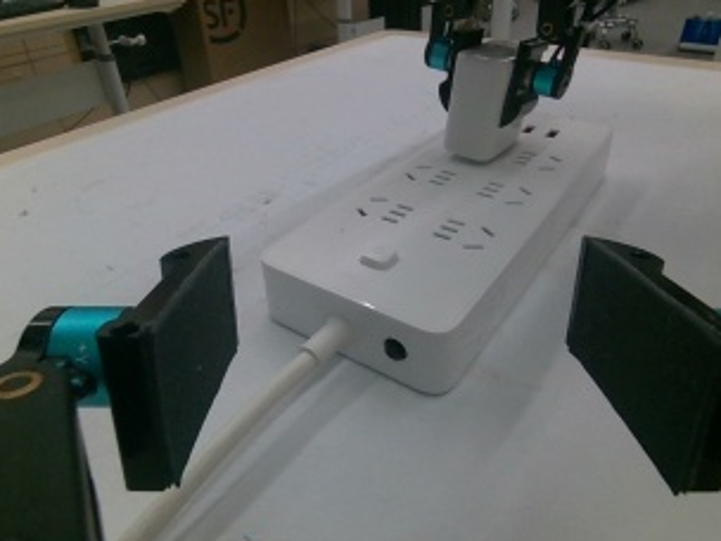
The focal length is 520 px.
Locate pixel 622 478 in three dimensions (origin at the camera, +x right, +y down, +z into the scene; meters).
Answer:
(0.078, 0.062, 0.154)

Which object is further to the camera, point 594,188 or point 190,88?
point 190,88

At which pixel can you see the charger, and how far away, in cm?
(480,105), 25.2 cm

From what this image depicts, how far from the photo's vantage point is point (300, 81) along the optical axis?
514 millimetres

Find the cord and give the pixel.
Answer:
(247, 425)

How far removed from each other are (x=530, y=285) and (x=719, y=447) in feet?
0.524

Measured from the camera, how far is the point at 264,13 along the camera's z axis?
256.2 centimetres

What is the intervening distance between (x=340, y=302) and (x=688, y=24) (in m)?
3.654

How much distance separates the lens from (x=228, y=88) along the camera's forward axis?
1.799ft

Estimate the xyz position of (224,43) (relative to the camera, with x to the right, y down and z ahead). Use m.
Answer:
(-0.659, -1.093, 2.460)

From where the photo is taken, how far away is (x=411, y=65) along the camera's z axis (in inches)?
21.52

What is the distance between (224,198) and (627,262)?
0.859 feet

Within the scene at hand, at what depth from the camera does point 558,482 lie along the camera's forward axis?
6.07 inches

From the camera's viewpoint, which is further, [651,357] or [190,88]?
[190,88]

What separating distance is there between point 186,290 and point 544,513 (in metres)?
0.121

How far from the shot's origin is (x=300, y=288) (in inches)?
7.69

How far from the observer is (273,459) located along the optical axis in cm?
16.5

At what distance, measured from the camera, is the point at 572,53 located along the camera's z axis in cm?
23.2
